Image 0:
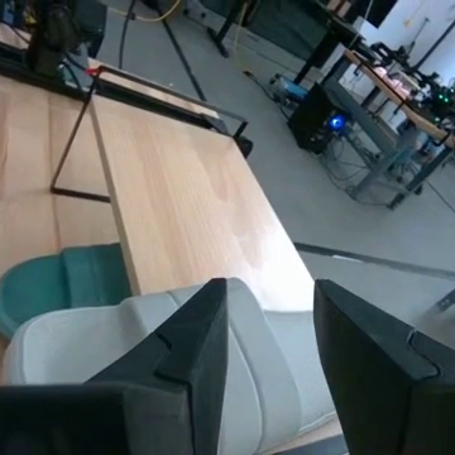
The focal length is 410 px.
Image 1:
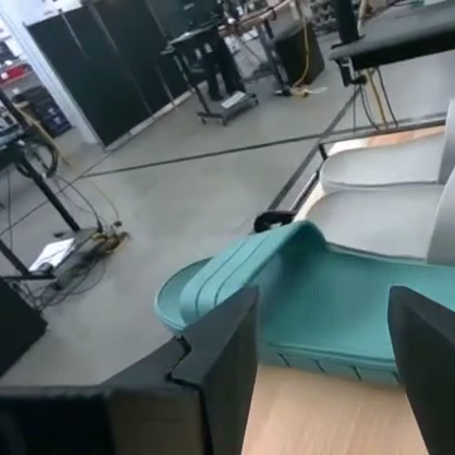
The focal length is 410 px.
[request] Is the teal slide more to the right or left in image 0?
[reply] left
